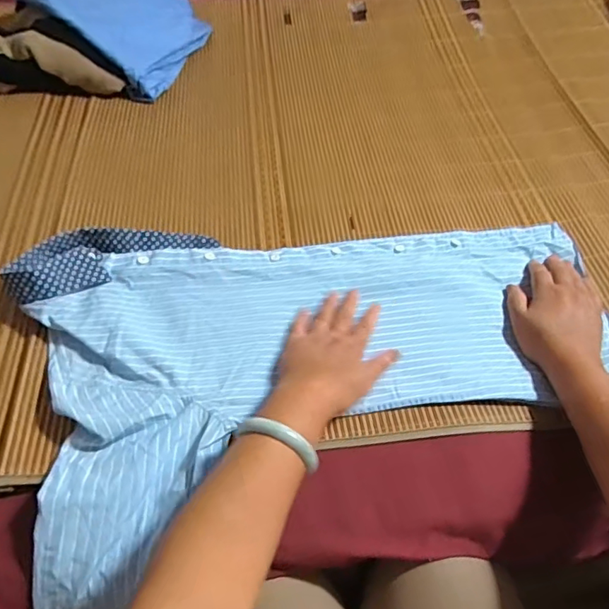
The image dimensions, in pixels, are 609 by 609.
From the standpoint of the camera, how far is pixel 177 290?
23.31 inches

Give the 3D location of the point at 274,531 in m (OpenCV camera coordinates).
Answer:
(-0.023, 0.173, 0.368)

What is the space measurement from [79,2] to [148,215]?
423 millimetres

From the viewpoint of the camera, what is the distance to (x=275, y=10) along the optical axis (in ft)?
3.439

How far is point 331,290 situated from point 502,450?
0.259m

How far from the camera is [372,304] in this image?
0.594m

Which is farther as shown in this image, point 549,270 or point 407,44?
point 407,44

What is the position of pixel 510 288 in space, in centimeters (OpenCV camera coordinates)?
(25.5, -1.8, 62.0)

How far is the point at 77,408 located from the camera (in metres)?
0.479

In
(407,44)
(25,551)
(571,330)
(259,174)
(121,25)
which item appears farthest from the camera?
(407,44)

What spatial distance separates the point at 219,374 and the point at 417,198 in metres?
0.387

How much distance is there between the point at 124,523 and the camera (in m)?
0.430

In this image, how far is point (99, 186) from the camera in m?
0.725

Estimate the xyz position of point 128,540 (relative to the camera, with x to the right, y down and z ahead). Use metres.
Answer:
(-0.154, 0.207, 0.428)

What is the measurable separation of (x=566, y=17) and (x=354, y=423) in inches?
37.91

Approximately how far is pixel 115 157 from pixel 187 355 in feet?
1.251

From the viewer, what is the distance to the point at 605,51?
0.955m

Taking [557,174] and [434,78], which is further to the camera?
[434,78]

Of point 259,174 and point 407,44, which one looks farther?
point 407,44

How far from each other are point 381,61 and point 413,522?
0.833 m

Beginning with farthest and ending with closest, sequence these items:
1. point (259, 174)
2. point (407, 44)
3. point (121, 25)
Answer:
point (407, 44) > point (121, 25) > point (259, 174)

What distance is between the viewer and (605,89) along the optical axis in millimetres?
918

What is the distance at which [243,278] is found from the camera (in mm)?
604
